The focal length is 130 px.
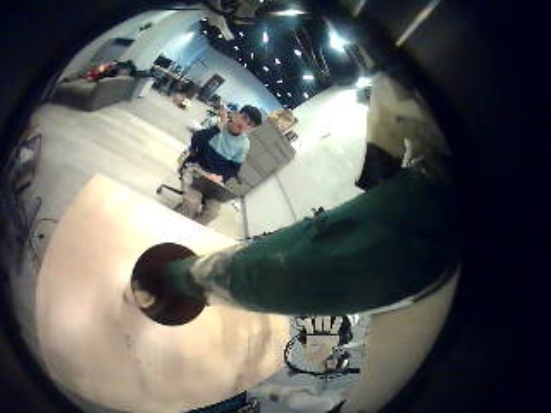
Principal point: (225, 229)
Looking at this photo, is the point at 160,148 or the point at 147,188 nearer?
the point at 147,188

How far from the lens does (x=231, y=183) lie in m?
2.397

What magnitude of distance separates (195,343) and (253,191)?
2.466 m

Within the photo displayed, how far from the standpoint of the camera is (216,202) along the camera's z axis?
1007mm

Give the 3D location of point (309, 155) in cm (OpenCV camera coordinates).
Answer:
(132.4, -119.9, 169.5)

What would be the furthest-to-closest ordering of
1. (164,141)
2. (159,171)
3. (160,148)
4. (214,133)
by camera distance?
(164,141) > (160,148) > (159,171) > (214,133)

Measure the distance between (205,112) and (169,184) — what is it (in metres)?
4.423

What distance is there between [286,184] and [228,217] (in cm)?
106.9

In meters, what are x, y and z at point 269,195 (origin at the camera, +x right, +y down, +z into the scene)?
(0.703, -0.571, 2.072)

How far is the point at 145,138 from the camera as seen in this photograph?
1511mm

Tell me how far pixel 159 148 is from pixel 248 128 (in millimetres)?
1557

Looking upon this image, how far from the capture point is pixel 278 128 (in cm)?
154.4

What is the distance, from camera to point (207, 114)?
3550 mm

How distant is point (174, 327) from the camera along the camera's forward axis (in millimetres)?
310

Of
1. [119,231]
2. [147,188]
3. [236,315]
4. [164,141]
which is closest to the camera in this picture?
[119,231]

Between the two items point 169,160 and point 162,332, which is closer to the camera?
point 162,332

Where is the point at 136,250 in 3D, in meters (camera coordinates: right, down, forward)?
(-0.278, 0.065, 0.341)

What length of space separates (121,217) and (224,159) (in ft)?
3.266

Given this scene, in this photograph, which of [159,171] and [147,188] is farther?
[159,171]

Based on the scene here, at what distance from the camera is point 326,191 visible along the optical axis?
1302 millimetres

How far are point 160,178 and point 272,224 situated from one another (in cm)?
163.6

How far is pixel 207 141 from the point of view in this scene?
2.963 ft

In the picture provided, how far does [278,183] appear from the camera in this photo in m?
2.029
